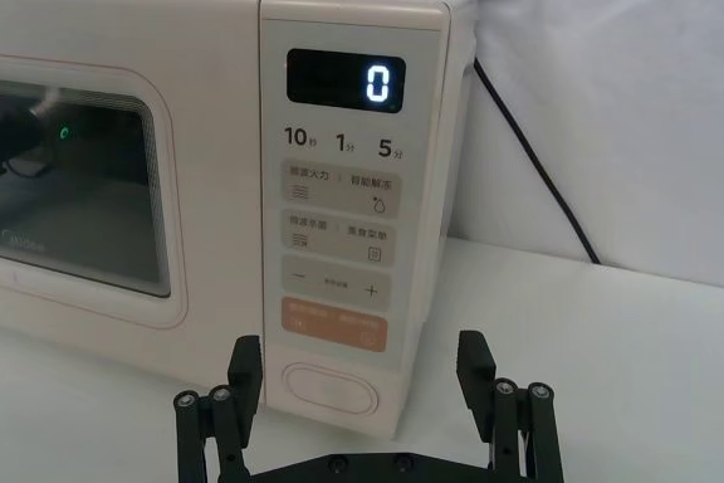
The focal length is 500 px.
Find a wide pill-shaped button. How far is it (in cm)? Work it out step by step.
Location: (331, 386)
Edges: (282, 376), (377, 400)
Size in the image = √((377 − 282)² + (400 − 376)²) = 98 px
Real size ≈ 5.7 cm
Depth = focal length × real size / size in the image = 500 × 5.7 / 98 = 29.1 cm
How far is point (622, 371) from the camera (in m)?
0.370
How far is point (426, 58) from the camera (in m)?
0.202
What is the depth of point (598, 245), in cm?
50.2
